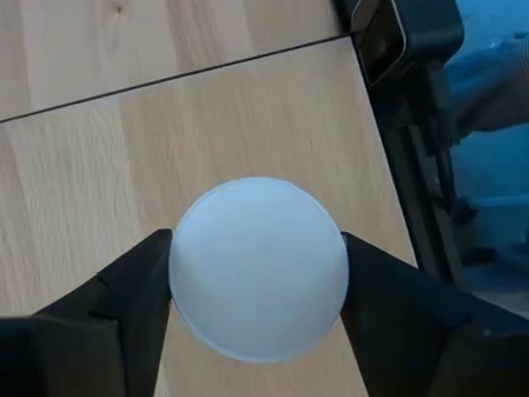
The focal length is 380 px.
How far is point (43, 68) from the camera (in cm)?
23.9
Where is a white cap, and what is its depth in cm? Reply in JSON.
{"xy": [258, 263], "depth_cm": 9.4}
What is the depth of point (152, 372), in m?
0.085
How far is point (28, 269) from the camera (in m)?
0.171
